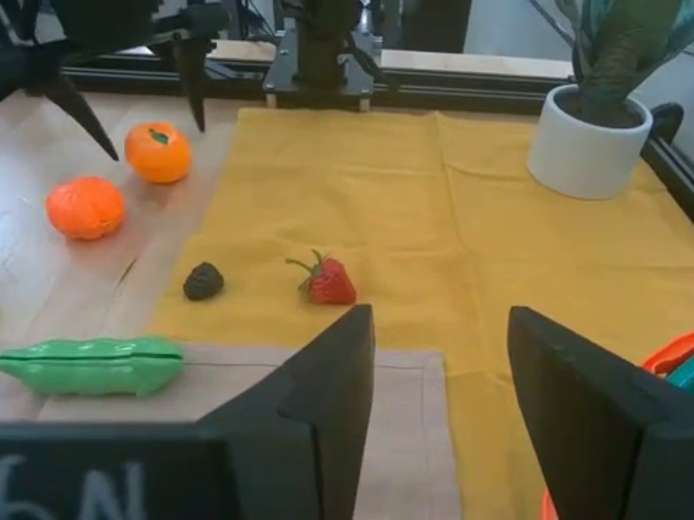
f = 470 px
**To help a person at the camera spot the strawberry at pixel (330, 282), should I tell them it's left or right of the dark berry?**
Right

**Seen from the camera, does reaching the dark berry from its left put the hand between the strawberry at pixel (330, 282) and the dark berry?**
No

